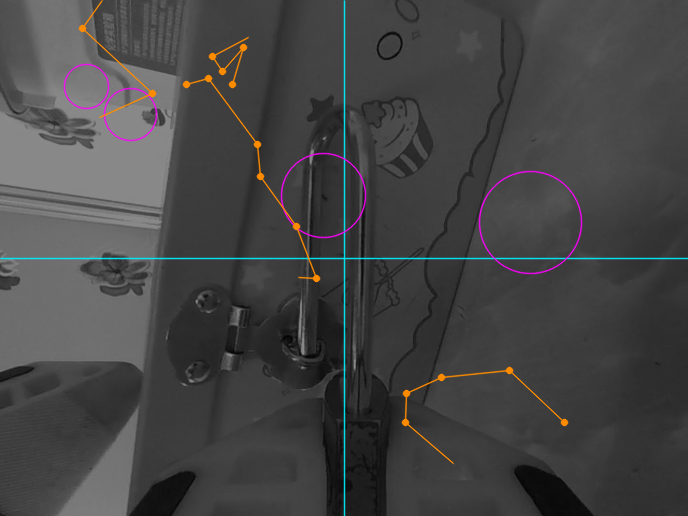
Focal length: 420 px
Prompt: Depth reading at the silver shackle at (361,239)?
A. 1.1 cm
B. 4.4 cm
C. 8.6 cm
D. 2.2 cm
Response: C. 8.6 cm

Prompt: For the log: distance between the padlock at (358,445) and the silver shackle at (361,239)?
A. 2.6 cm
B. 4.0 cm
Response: B. 4.0 cm

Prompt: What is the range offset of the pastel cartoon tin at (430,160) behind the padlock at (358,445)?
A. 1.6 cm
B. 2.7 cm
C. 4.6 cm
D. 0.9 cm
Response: B. 2.7 cm

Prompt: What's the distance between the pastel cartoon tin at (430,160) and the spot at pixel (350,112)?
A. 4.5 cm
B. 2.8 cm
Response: B. 2.8 cm

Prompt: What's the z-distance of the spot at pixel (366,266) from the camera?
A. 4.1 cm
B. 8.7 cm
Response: B. 8.7 cm

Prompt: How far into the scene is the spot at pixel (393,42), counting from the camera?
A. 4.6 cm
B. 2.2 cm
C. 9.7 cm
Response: C. 9.7 cm

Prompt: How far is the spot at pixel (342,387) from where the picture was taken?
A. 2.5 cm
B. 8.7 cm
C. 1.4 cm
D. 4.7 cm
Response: B. 8.7 cm

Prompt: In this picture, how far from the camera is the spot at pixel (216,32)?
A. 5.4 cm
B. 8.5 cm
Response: B. 8.5 cm

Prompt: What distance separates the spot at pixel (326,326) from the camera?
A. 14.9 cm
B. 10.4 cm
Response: B. 10.4 cm

